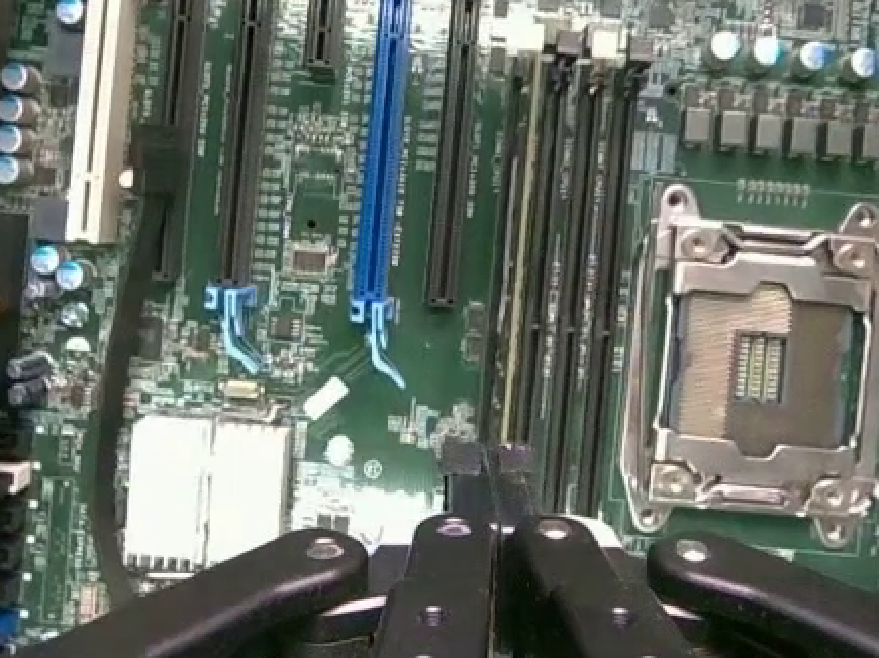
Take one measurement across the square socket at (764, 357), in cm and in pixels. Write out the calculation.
Physical span ~ 8.4 cm
Opposite edges: (747, 511), (780, 227)
Apparent span = sqrt((780 - 747)**2 + (511 - 227)**2) = 286 px
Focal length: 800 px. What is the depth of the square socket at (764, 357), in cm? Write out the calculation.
Distance = focal length * physical span / apparent span = 800 * 8.4 / 286 = 23.5 cm
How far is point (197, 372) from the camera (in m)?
0.238
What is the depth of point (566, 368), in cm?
23.5
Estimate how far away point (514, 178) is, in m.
0.236
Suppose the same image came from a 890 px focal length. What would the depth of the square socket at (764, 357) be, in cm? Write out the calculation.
Distance = focal length * physical span / apparent span = 890 * 8.4 / 286 = 26.1 cm
